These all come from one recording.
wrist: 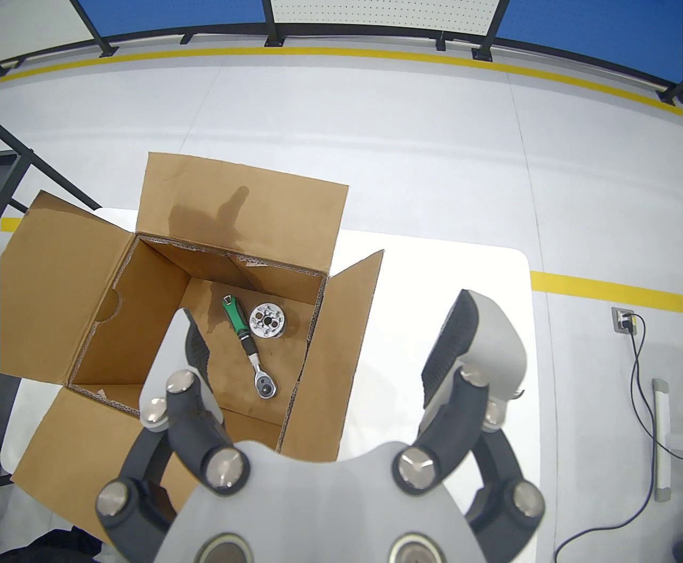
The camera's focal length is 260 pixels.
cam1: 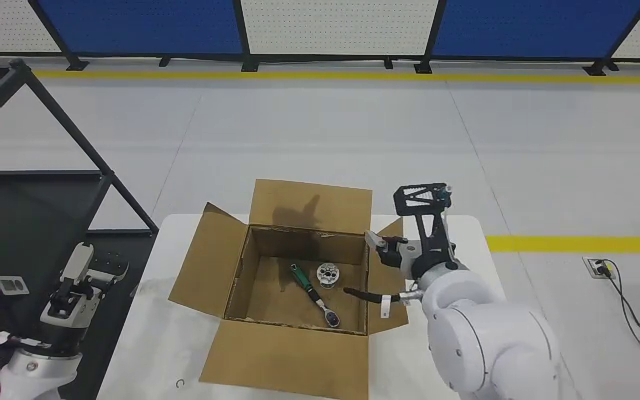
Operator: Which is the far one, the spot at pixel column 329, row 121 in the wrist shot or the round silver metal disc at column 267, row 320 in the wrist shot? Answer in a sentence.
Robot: The spot at pixel column 329, row 121 in the wrist shot is further.
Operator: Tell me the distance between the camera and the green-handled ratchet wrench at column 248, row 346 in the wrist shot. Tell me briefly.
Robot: Approximately 447 millimeters.
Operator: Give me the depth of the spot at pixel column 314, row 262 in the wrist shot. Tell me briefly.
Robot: Somewhere near 331 millimeters.
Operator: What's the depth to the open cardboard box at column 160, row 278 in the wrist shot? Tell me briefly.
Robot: Depth: 437 millimeters.
